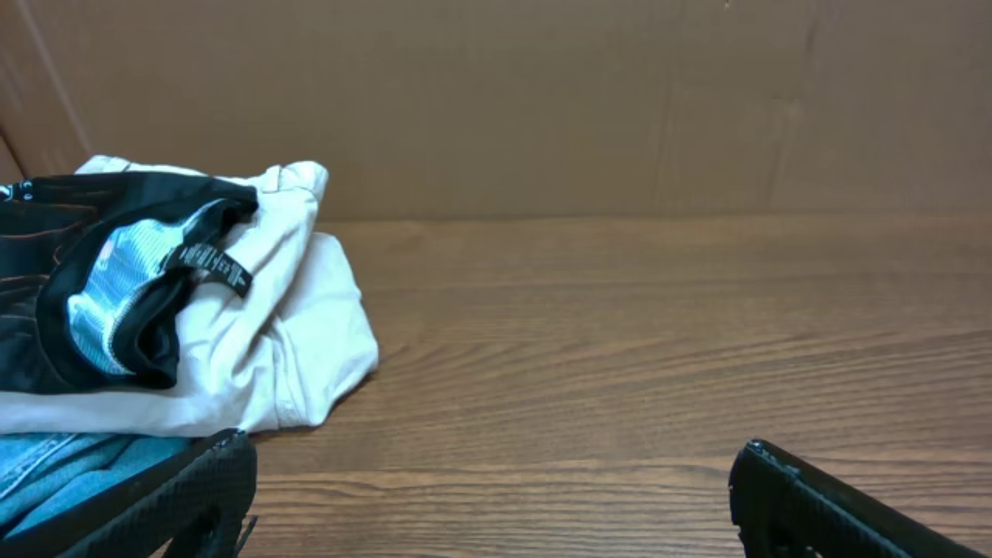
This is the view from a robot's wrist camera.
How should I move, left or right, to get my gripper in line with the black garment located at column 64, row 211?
left
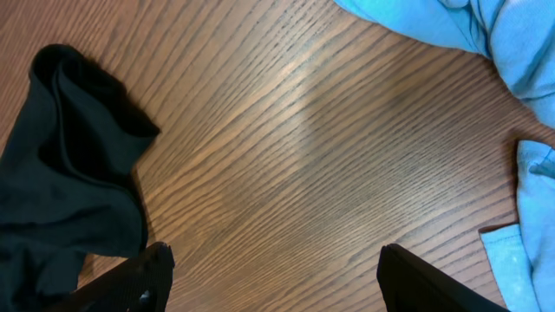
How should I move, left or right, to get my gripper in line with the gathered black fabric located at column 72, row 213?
left
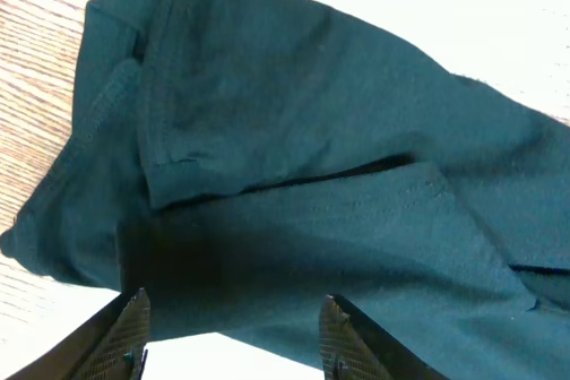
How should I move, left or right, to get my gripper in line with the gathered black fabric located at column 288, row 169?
right
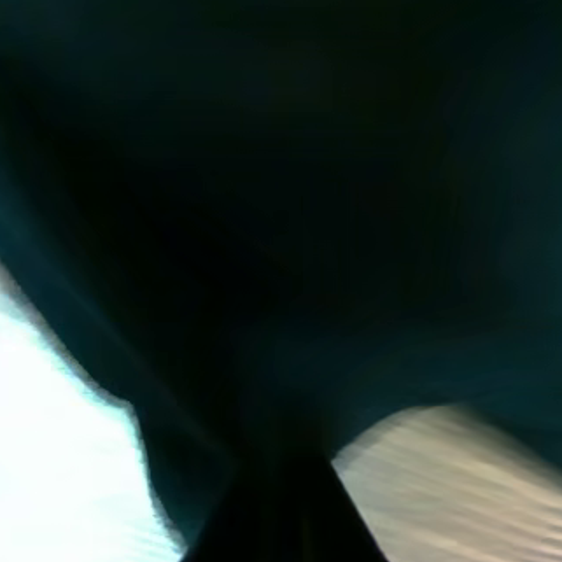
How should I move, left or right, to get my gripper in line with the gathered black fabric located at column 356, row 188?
right
